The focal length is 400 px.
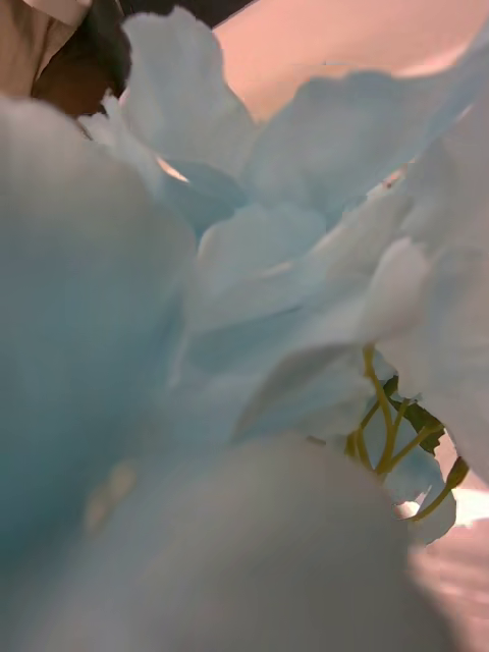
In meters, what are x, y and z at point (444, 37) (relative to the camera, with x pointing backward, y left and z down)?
(-0.265, -0.135, -0.194)

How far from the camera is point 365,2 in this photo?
28.7 centimetres

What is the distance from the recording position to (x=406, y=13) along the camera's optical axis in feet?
0.90

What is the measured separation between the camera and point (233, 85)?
13.92 inches

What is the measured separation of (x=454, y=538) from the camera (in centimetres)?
29.1

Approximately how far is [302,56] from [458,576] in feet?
1.38

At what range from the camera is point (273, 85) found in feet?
1.10

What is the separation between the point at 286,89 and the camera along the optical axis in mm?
327

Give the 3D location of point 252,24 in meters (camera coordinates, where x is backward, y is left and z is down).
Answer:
(-0.337, -0.008, -0.257)

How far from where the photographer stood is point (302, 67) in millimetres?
319

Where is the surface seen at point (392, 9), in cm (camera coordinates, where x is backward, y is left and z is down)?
(-27.8, -10.6, -22.3)

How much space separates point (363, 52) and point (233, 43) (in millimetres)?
121

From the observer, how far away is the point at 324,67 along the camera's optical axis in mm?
309

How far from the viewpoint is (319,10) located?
1.001ft
